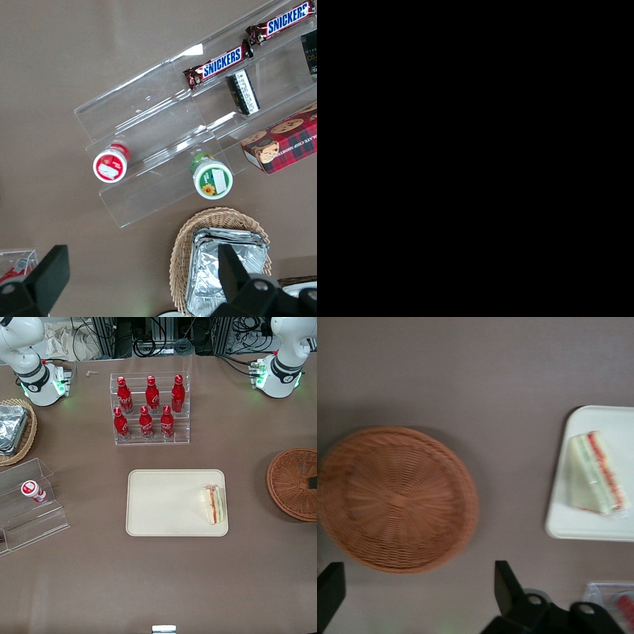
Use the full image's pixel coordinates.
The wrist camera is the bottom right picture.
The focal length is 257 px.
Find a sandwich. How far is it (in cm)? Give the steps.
Location: (597, 473)
Edge pixels: (566, 484), (611, 468)
Span in pixels = sqrt((611 - 566)^2 + (484 - 468)^2) = 48 px
Actual span: about 8.7 cm
Depth = focal length * actual span / span in pixels = 257 * 8.7 / 48 = 46.6 cm
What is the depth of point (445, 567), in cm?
57.1
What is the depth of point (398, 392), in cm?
43.9
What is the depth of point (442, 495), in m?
0.493
